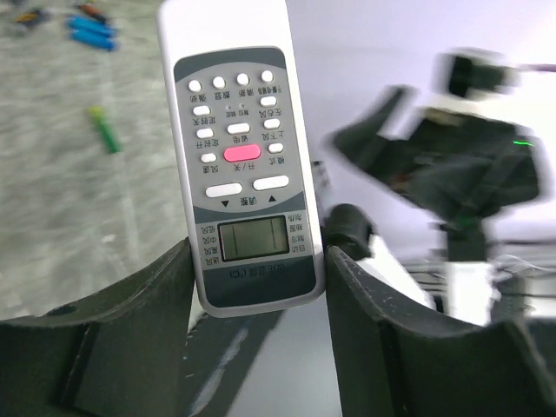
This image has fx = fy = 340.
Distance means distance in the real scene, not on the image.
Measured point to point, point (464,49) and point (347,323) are 26.2 in apart.
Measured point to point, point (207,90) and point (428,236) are 30.4 in apart.
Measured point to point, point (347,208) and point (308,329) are 10.0 in apart.
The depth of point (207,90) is 5.3 in.
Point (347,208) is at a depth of 20.4 in.
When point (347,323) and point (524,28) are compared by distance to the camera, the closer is point (347,323).
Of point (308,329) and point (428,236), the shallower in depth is point (308,329).
